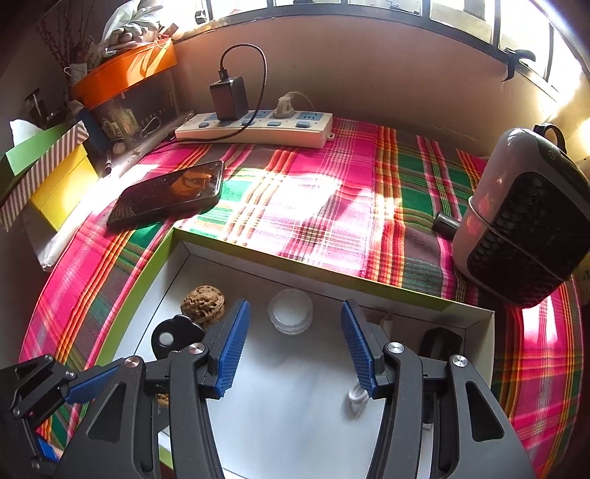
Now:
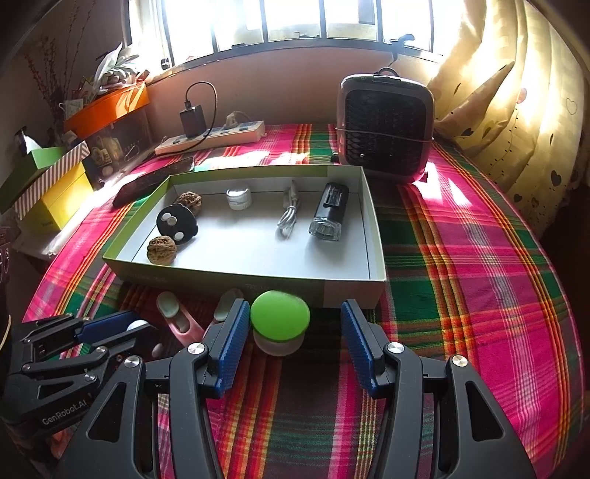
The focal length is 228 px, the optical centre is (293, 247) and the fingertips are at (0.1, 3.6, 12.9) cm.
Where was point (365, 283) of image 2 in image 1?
out of view
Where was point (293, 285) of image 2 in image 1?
out of view
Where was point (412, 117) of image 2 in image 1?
[568, 240]
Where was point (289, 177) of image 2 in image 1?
[378, 297]
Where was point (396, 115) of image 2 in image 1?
[556, 231]
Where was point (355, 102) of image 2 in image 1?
[521, 191]
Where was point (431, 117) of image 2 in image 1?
[584, 247]
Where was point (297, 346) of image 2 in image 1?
out of view
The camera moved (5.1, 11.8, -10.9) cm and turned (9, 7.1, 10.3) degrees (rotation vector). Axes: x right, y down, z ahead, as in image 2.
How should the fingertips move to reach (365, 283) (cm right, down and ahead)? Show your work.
Same point in image 1: out of view, so can't triangulate
Estimated depth ≈ 12.6 cm
Right of the camera ≈ 4.2 cm
Down from the camera ≈ 2.1 cm
Offset = (right, down, depth) - fingertips = (4.2, 2.1, 12.6) - (0.1, 3.6, 12.9) = (4.1, -1.5, -0.3) cm
Would closing now pinch that exact spot? maybe
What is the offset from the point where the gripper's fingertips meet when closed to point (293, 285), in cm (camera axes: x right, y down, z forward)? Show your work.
Same point in image 1: out of view, so can't triangulate
Estimated depth ≈ 13.6 cm
Right of the camera = (x - centre x) * depth / focal length = (293 - 293) * 13.6 / 228 = 0.0 cm
Down from the camera = (y - centre y) * depth / focal length = (285 - 247) * 13.6 / 228 = 2.3 cm
Offset = (right, down, depth) - fingertips = (0.0, 2.3, 13.6) - (0.1, 3.6, 12.9) = (-0.1, -1.3, 0.7) cm
Would closing now pinch that exact spot? maybe
